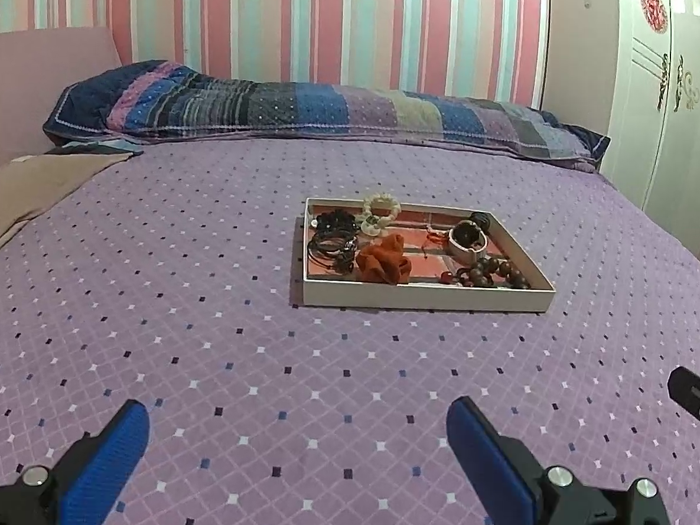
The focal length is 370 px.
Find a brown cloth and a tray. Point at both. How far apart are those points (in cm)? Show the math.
Brown cloth: pixel (381, 261), depth ≈ 38.4 cm
Tray: pixel (325, 287), depth ≈ 39.9 cm
Difference across the image ≈ 6.6 cm
Depth difference = 39.9 - 38.4 = 1.5 cm
Straight-line distance = √(difference across the image² + depth difference²) = √(6.6² + 1.5²) = 6.8 cm
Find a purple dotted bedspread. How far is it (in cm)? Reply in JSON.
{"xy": [299, 519], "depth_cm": 21.5}
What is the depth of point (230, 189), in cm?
71.3
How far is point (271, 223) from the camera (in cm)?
58.8
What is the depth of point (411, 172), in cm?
83.3
